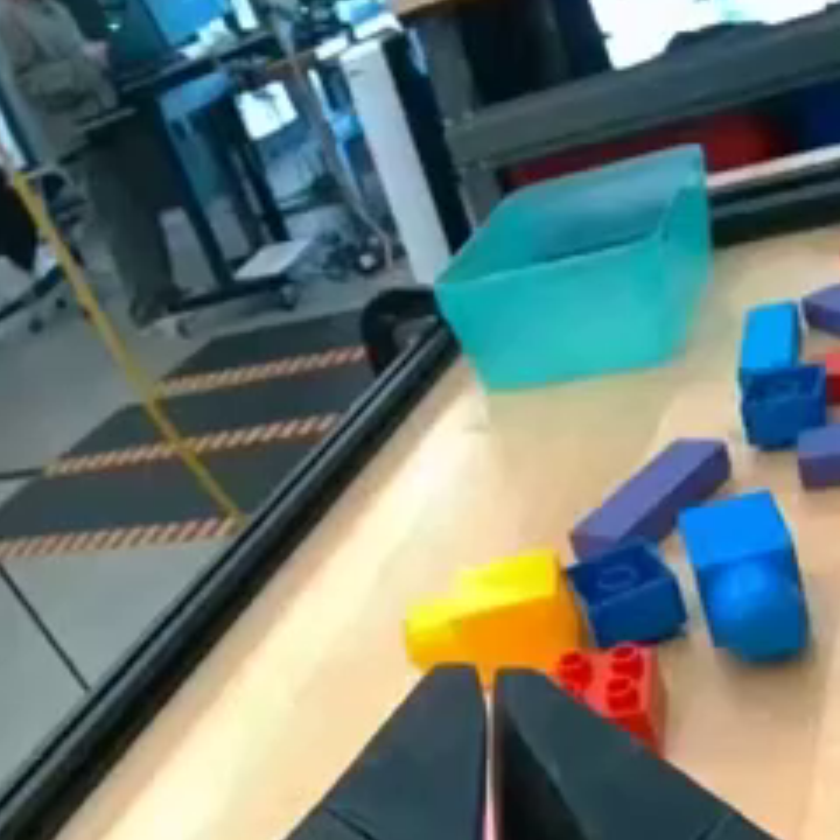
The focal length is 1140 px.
1. Once the photo is flipped top to bottom, which side of the frame holds the blue brick at (x=733, y=533), left or right? Return JSON.
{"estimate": "right"}
2. If this photo were rotated 90 degrees counterclockwise, would the blue brick at (x=733, y=533) end up nearer the top or bottom? Return JSON.
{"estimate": "top"}
